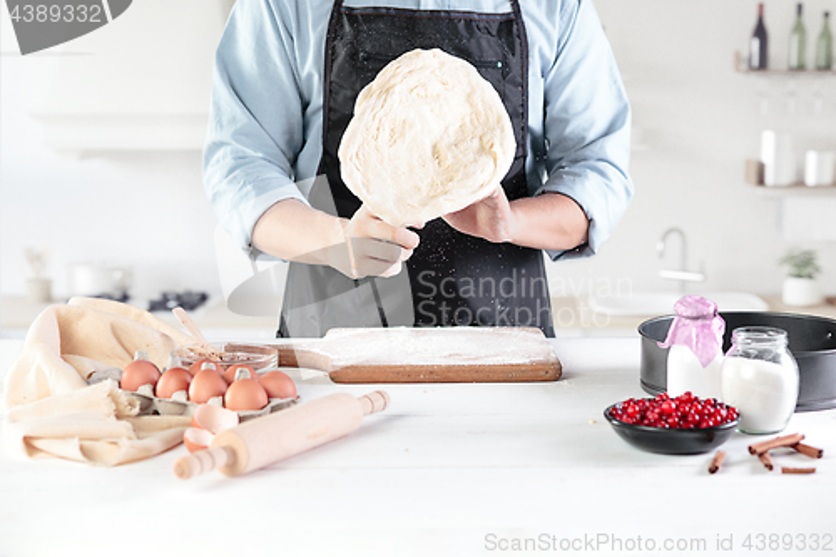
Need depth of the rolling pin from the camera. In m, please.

1.59

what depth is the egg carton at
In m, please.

1.72

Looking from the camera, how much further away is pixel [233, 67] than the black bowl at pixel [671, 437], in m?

0.83

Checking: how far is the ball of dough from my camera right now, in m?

1.92

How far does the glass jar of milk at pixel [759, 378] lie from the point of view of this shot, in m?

1.66

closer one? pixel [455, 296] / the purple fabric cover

purple fabric cover

